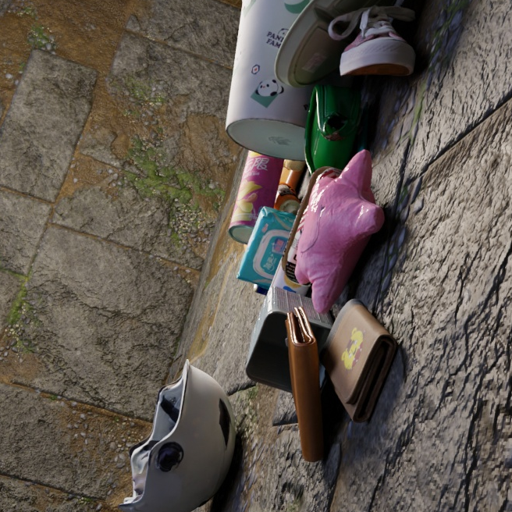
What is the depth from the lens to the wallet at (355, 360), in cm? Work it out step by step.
Edges: (351, 299), (360, 422)
Physical size across the view ≈ 11.8 cm
Size in the image = √((360 - 351)² + (422 - 299)²) = 123 px
Focal length ≈ 720 px
Distance = focal length × physical size / size in the image = 720 × 11.8 / 123 = 69.1 cm
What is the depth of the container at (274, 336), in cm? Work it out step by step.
Edges: (305, 296), (271, 387)
Physical size across the view ≈ 11.6 cm
Size in the image = √((305 - 271)² + (387 - 296)²) = 97 px
Distance = focal length × physical size / size in the image = 720 × 11.6 / 97 = 86.1 cm
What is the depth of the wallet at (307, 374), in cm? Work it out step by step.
Edges: (298, 306), (313, 461)
Physical size across the view ≈ 16.4 cm
Size in the image = √((313 - 298)² + (461 - 306)²) = 156 px
Distance = focal length × physical size / size in the image = 720 × 16.4 / 156 = 75.7 cm
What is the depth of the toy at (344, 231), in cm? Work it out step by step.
Edges: (371, 159), (297, 281)
Physical size across the view ≈ 16.9 cm
Size in the image = √((371 - 297)² + (281 - 159)²) = 143 px
Distance = focal length × physical size / size in the image = 720 × 16.9 / 143 = 85.1 cm
